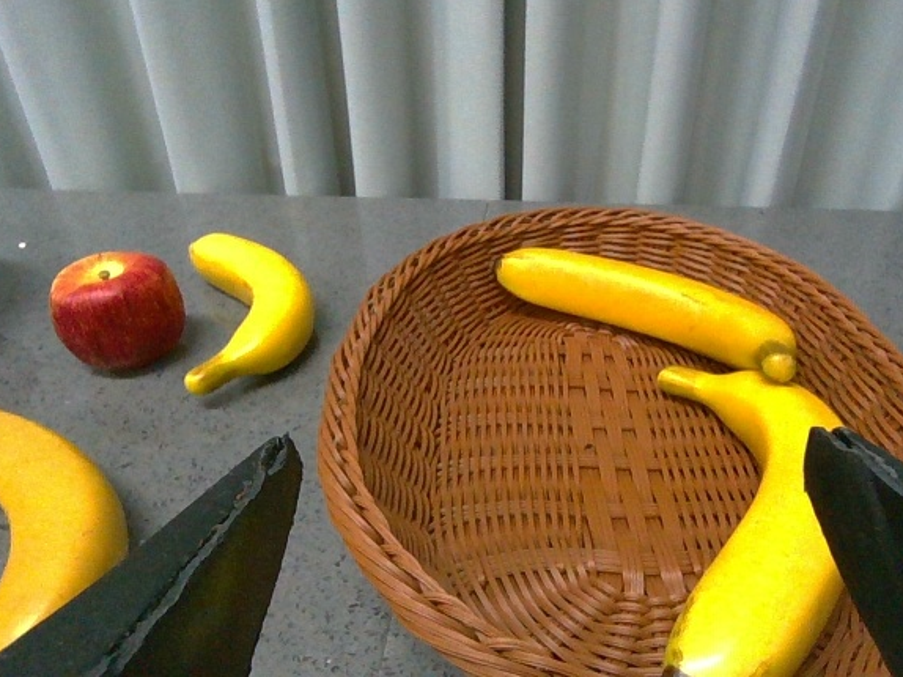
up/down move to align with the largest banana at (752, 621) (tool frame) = Down: 10.8 cm.
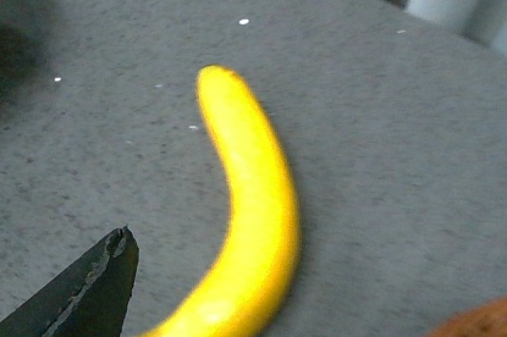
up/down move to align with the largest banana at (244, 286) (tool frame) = Down: 11.4 cm.
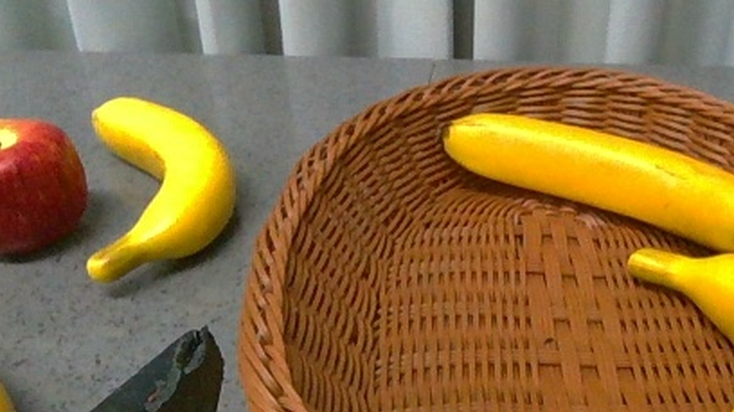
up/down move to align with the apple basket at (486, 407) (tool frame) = Down: 14.7 cm.
